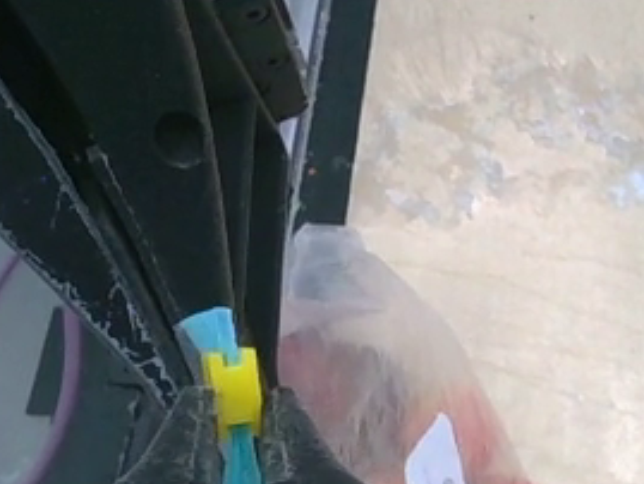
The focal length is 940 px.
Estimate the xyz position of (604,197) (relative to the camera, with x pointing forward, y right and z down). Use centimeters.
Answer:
(47.9, 13.9, -2.1)

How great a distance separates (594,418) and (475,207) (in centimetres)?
12.9

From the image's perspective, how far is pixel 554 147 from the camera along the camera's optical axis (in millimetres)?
503

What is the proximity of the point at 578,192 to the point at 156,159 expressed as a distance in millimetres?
373

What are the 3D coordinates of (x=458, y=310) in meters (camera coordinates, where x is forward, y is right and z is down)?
(0.469, 0.066, 0.034)

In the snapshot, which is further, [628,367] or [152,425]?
[152,425]

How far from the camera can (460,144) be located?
521mm

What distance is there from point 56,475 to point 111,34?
0.390m

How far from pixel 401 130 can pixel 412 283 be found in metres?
0.100

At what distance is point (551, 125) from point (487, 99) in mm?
41

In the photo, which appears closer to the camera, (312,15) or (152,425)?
(152,425)

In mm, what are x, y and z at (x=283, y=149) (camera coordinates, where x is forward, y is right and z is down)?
(205, -9, -20)

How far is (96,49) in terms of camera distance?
0.426ft

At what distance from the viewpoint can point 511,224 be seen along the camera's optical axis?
0.486 meters

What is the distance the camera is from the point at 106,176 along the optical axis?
0.146 meters

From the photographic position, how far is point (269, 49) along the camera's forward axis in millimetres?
183

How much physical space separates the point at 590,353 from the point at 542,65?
175 millimetres

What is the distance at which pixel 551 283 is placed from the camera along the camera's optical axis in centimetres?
46.2

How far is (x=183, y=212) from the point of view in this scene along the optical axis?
150 millimetres

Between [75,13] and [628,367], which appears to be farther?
[628,367]

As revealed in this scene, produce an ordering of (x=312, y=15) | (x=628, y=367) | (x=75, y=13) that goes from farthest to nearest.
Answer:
1. (x=312, y=15)
2. (x=628, y=367)
3. (x=75, y=13)

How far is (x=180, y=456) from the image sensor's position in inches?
4.19

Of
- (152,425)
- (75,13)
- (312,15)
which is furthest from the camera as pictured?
(312,15)
